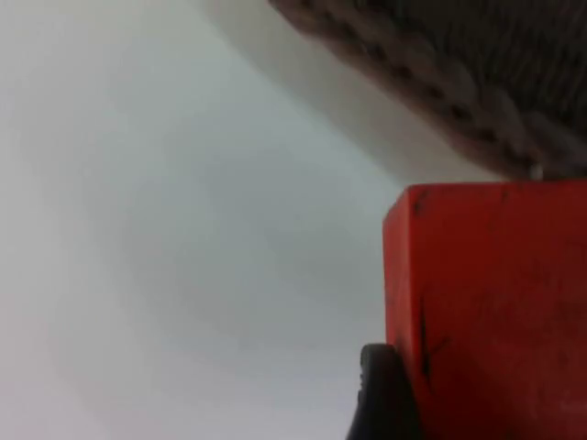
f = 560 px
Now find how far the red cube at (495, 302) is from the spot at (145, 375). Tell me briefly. About 8.4 in apart.
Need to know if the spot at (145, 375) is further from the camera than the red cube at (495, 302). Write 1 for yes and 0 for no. 1
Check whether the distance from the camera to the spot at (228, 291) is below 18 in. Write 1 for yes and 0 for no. 1
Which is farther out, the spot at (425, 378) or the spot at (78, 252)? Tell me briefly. The spot at (78, 252) is further away.
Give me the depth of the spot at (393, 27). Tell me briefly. Roughly 9.3 in from the viewpoint.
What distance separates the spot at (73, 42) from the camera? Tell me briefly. Close to 11.3 in.
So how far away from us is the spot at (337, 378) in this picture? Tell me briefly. About 10.2 in from the camera.
